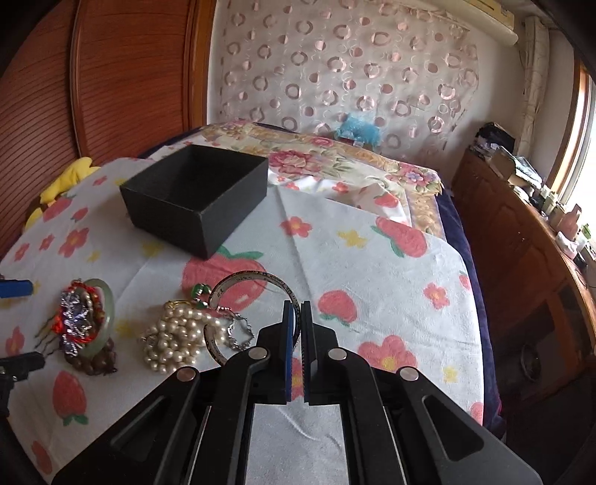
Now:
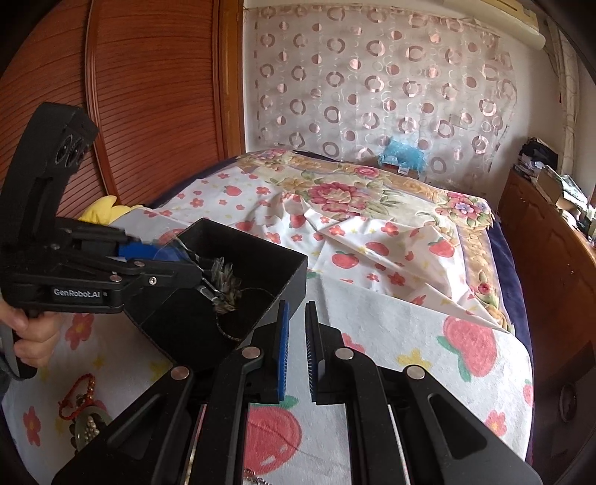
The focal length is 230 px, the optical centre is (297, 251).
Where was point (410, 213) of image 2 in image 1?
[360, 177]
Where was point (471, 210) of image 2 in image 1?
[421, 178]
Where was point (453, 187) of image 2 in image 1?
[407, 161]
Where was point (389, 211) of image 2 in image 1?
[341, 175]
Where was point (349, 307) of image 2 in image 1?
[299, 203]
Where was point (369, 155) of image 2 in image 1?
[326, 130]
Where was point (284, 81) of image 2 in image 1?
[250, 59]
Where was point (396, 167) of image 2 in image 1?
[351, 141]
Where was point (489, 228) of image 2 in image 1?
[437, 195]
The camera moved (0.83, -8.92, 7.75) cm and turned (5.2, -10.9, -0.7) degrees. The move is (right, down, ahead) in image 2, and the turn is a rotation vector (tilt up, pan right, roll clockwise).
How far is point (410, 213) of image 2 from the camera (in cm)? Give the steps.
Same point in image 1: (360, 177)
Lens distortion: too large to triangulate
Depth by eye ≈ 87.6 cm
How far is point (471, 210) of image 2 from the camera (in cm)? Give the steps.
Same point in image 1: (421, 178)
Lens distortion: too large to triangulate
Depth by eye ≈ 88.6 cm
